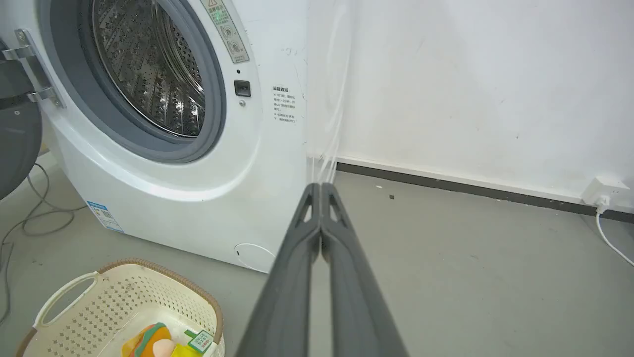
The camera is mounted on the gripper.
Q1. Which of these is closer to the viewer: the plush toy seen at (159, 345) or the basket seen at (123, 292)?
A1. The plush toy

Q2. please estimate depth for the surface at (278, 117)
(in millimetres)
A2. 333 millimetres

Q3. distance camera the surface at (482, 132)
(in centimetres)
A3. 76.8 centimetres

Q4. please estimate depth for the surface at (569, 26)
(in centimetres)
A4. 56.6 centimetres

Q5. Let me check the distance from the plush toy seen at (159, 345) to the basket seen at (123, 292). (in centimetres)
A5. 16.6 centimetres

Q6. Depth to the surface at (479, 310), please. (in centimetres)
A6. 57.5 centimetres

